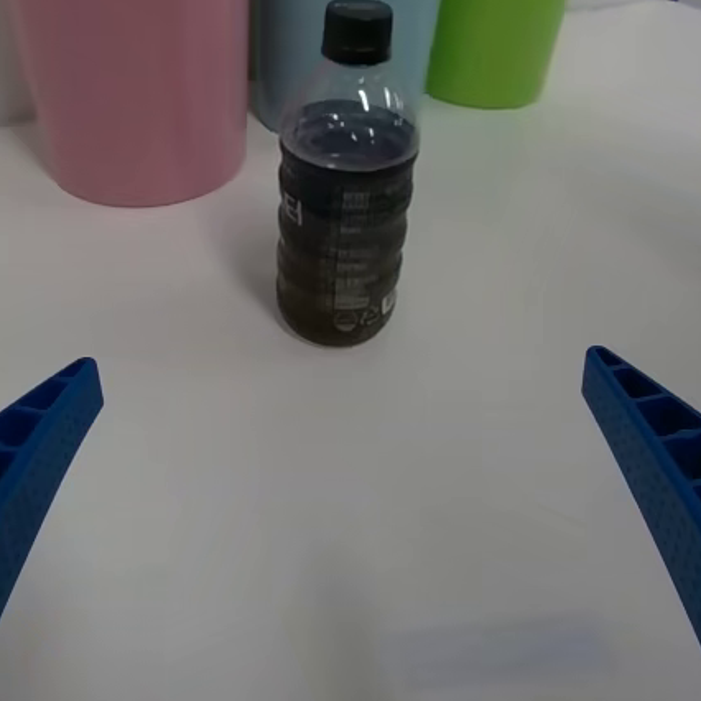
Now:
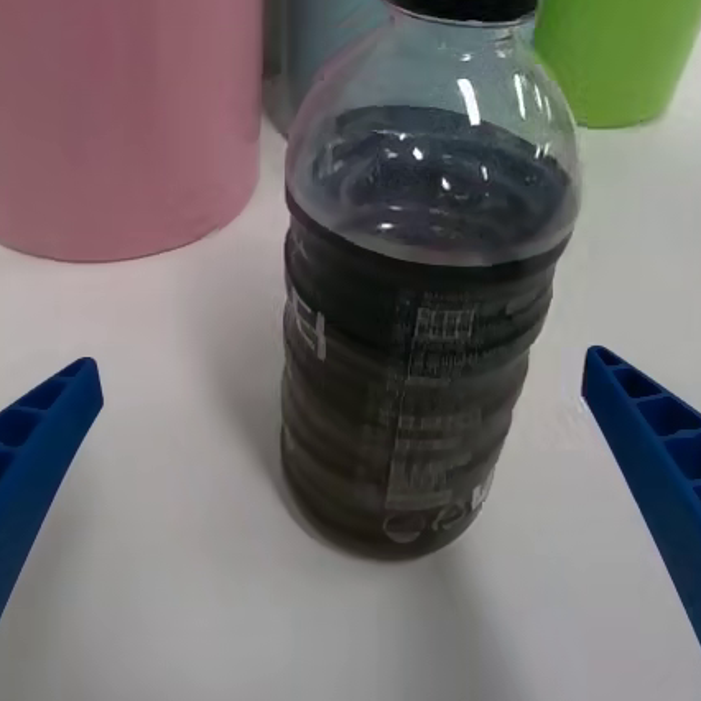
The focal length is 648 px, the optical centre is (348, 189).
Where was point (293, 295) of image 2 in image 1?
[285, 196]
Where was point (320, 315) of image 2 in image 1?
[298, 201]
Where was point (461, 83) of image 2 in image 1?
[360, 91]
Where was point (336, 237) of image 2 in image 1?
[305, 162]
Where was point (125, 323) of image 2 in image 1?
[171, 241]
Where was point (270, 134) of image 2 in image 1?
[253, 123]
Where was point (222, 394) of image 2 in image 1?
[238, 275]
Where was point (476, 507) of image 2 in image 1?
[385, 313]
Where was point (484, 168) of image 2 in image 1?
[371, 129]
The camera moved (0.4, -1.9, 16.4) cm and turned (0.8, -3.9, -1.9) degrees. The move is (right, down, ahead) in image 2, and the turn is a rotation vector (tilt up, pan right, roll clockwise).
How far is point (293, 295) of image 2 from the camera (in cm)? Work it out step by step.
Match in image 1: (285, 196)
Lens distortion: small
Without the rotation = (285, 196) rotated by (-0.8, 3.9, 1.9) degrees = (329, 204)
Parallax in y = 204 - 295 = -91 px
Pixels from centre = 204 - 189 = 15 px
Depth = (focal length · move down - pixels from centre · move ahead) / parallax = (648 · (-1.9) - 15 · 16.4) / (-91) = (-1231.2 - 246) / (-91) = -1477.2 / (-91) = 16.2 cm
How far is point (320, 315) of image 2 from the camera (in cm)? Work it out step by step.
Match in image 1: (298, 201)
Lens distortion: small
Without the rotation = (298, 201) rotated by (-0.8, 3.9, 1.9) degrees = (342, 209)
Parallax in y = 209 - 315 = -106 px
Pixels from centre = 209 - 189 = 20 px
Depth = (focal length · move down - pixels from centre · move ahead) / parallax = (648 · (-1.9) - 20 · 16.4) / (-106) = (-1231.2 - 328) / (-106) = -1559.2 / (-106) = 14.7 cm
